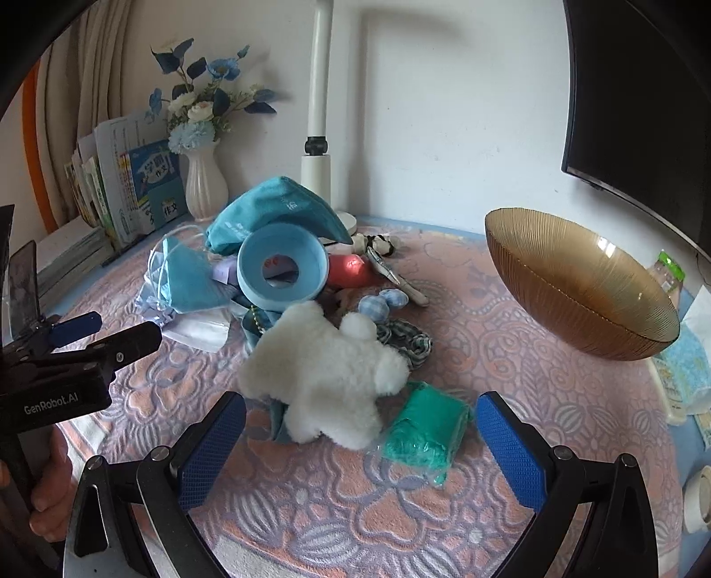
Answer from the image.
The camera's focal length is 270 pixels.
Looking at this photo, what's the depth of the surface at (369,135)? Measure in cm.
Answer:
The depth is 42.2 cm.
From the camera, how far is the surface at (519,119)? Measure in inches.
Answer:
About 12.1 in.
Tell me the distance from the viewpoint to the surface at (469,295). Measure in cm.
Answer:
Its depth is about 27.8 cm.
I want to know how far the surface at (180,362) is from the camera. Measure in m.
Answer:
It's 0.210 m away.
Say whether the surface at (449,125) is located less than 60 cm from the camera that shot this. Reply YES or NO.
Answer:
YES
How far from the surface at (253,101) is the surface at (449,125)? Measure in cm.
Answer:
Roughly 37.7 cm.
